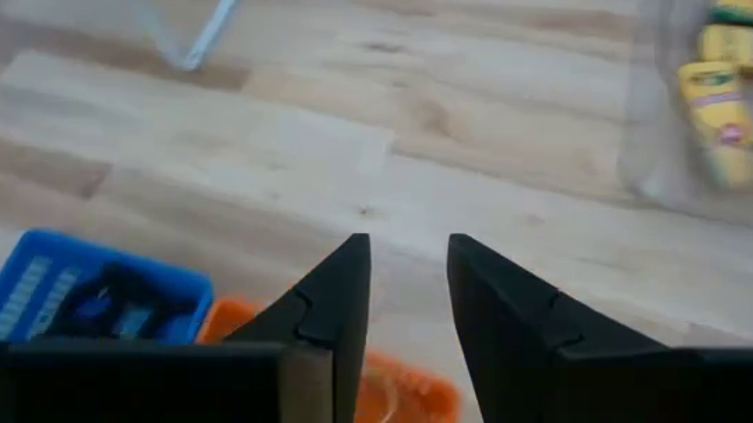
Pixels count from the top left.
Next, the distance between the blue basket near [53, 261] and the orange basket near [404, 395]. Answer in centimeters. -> 26.7 cm
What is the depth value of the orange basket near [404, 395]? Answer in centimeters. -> 26.6 cm
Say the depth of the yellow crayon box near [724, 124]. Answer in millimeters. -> 321 mm
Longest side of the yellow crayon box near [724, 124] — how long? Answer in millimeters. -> 99 mm
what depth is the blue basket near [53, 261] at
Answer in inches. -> 12.9 in
